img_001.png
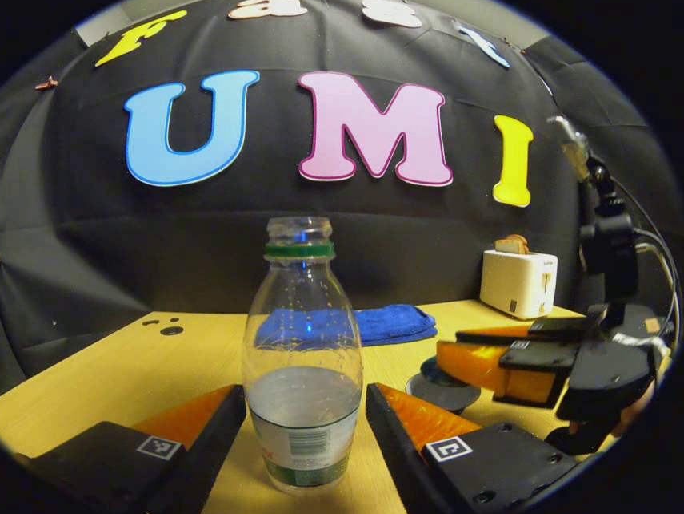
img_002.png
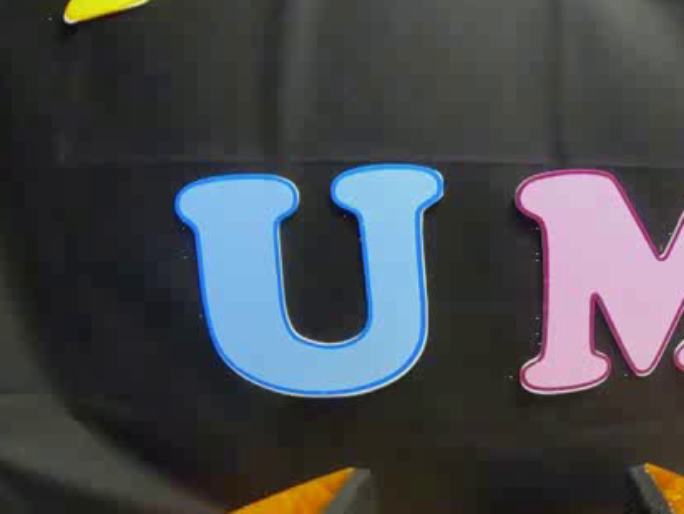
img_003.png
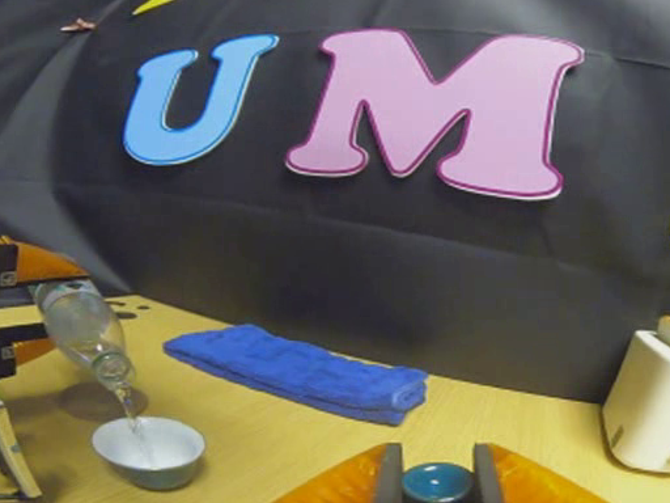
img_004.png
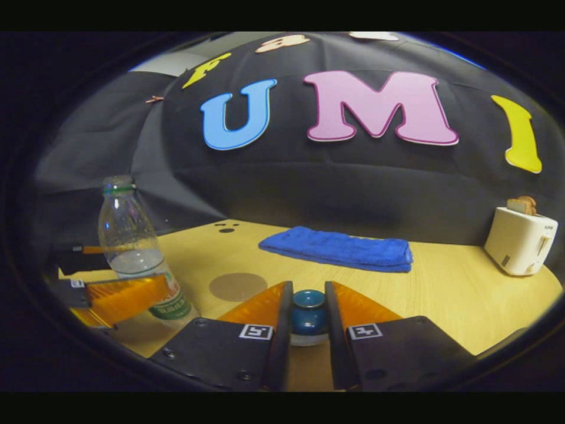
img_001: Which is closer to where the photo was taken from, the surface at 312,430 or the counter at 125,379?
Of the surface at 312,430 and the counter at 125,379, the lower depth value goes to the surface at 312,430.

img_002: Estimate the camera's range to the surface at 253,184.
The surface at 253,184 appears at a camera distance of 66.1 cm.

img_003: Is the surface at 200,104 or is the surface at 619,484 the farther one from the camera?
Of the surface at 200,104 and the surface at 619,484, the one with the larger depth is the surface at 200,104.

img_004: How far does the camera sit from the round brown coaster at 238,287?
Seen from the camera, the round brown coaster at 238,287 lies at a depth of 26.9 cm.

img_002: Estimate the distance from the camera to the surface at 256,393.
The z-distance from the camera to the surface at 256,393 is 70.3 cm.

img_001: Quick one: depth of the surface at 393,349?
Relative to the camera, the surface at 393,349 sits at a depth of 41.8 cm.

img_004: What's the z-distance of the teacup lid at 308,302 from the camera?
The distance from the camera to the teacup lid at 308,302 comes out to 11.4 cm.

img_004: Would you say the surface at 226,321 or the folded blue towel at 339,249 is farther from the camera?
Comparing the folded blue towel at 339,249 and the surface at 226,321, the more distant object is the folded blue towel at 339,249.

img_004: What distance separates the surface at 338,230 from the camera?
In camera coordinates, the surface at 338,230 has a depth of 50.1 cm.

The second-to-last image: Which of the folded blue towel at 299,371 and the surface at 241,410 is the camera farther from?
From the camera's viewpoint, the farther of the folded blue towel at 299,371 and the surface at 241,410 is the folded blue towel at 299,371.

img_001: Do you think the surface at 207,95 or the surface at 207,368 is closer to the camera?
Of the two, the surface at 207,95 and the surface at 207,368, the one nearest the camera is the surface at 207,368.

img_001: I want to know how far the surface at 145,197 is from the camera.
Looking through the camera, the surface at 145,197 is about 43.2 cm away.

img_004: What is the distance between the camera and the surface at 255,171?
Judging by eye, the surface at 255,171 is 56.1 cm from the camera.

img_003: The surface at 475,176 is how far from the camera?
From where the picture was taken, the surface at 475,176 is about 47.3 cm away.

